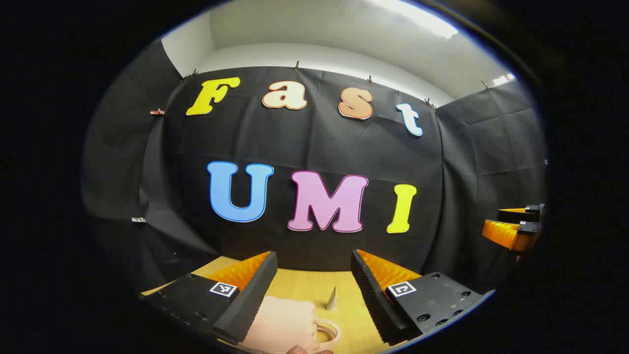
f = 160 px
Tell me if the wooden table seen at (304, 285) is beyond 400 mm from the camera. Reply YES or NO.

YES

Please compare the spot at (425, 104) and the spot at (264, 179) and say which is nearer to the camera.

spot at (264, 179)

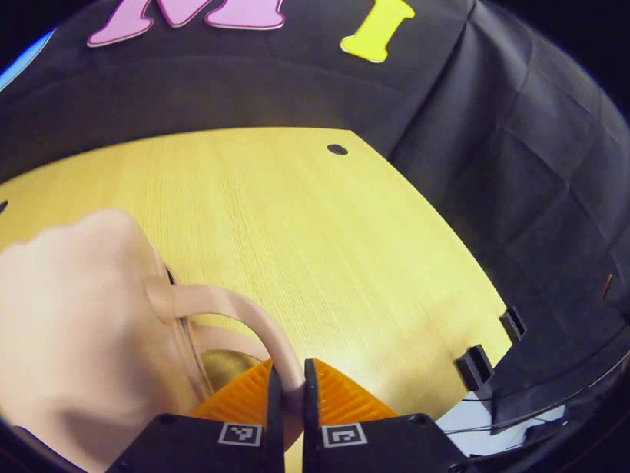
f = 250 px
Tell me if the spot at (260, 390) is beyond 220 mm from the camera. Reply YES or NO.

NO

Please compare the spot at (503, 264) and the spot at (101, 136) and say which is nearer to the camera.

spot at (101, 136)

